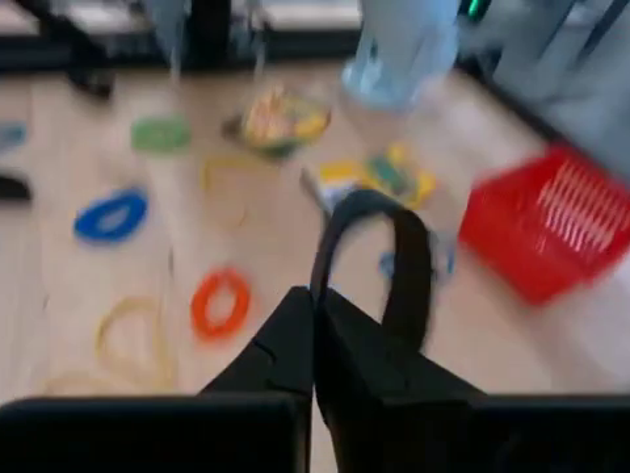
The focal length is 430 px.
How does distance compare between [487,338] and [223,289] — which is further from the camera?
[487,338]

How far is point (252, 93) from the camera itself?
19.74 inches

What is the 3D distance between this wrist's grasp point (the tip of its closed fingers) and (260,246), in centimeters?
24.7

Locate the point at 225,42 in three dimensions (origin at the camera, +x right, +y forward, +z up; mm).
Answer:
(-111, 514, 238)

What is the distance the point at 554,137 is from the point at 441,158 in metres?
0.169

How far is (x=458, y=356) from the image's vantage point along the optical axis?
0.325 m

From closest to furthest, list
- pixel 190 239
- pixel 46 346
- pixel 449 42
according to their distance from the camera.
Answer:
pixel 46 346, pixel 190 239, pixel 449 42

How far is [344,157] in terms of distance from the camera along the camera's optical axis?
455 mm

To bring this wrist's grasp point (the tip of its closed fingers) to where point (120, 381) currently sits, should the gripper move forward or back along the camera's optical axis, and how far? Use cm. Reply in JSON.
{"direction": "forward", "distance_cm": 14.5}

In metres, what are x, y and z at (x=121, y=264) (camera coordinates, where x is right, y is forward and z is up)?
(-0.146, 0.309, -0.021)

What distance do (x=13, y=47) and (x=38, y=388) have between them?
0.397m

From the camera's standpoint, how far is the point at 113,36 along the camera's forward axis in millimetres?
491

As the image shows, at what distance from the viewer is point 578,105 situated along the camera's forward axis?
8.574ft

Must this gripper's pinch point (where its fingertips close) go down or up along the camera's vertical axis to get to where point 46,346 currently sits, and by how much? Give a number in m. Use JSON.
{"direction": "down", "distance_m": 0.053}

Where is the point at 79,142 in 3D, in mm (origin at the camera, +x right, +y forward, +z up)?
(-225, 386, 89)

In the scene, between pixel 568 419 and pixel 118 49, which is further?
pixel 118 49

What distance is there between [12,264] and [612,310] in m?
0.487

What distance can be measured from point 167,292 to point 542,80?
119.48 inches

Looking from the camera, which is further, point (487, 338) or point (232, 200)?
point (232, 200)

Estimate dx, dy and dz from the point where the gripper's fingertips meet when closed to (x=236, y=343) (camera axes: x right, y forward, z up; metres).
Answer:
(-0.055, 0.181, -0.056)

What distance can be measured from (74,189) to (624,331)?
0.478 meters

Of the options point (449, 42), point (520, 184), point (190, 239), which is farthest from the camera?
point (449, 42)

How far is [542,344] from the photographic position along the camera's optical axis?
0.350m

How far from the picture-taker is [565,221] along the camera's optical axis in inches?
17.64

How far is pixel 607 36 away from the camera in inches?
134.28

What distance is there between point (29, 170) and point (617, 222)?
53.7 centimetres

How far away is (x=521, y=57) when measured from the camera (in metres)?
2.926
